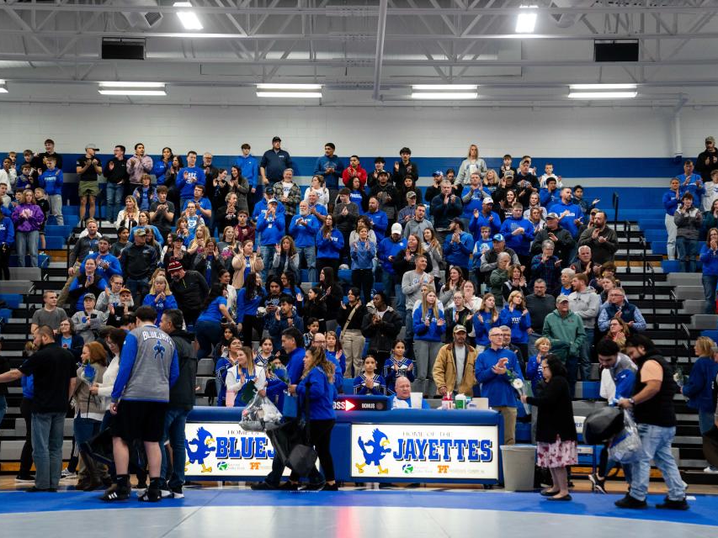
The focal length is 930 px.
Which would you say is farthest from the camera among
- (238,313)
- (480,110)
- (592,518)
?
(480,110)

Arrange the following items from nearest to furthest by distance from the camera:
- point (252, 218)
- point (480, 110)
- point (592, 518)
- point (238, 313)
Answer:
point (592, 518), point (238, 313), point (252, 218), point (480, 110)

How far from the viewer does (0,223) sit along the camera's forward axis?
18.7m

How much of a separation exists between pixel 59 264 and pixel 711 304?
13.7 metres

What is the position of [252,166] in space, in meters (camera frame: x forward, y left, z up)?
(22.74, 2.58, 2.49)

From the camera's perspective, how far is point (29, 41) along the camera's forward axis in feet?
79.3

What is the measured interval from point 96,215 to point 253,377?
39.5ft

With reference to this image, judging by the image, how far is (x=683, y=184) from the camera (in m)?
21.2

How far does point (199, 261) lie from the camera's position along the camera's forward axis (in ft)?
55.0

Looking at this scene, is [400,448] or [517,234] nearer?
[400,448]

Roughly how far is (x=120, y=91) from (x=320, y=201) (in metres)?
6.32

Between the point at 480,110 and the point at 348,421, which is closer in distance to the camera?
the point at 348,421

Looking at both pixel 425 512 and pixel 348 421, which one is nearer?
pixel 425 512

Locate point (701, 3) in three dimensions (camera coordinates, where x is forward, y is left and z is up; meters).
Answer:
(18.20, -6.68, 5.18)

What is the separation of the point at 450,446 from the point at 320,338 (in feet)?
7.04

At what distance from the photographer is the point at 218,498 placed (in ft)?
32.8

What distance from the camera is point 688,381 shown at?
1383 centimetres

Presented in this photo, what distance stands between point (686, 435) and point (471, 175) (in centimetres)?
749

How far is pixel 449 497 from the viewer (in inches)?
414

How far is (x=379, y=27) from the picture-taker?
17.8 m

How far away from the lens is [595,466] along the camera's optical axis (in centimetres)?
1240

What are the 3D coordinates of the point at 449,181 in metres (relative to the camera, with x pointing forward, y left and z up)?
(19.62, -1.89, 1.83)

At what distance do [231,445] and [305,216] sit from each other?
23.2 ft
